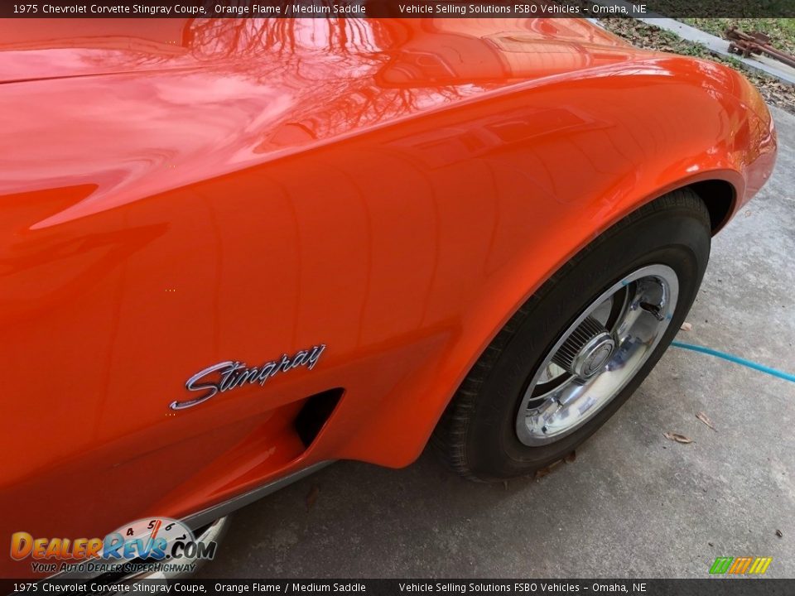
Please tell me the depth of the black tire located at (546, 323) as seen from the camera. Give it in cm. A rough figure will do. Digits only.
122

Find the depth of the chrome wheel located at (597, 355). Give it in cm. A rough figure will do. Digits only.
146

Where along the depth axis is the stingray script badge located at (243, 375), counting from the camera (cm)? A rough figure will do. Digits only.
94

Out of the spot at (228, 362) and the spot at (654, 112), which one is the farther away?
spot at (654, 112)

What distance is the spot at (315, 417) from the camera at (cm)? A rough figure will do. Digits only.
111

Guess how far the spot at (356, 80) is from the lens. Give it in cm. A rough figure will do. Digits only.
104

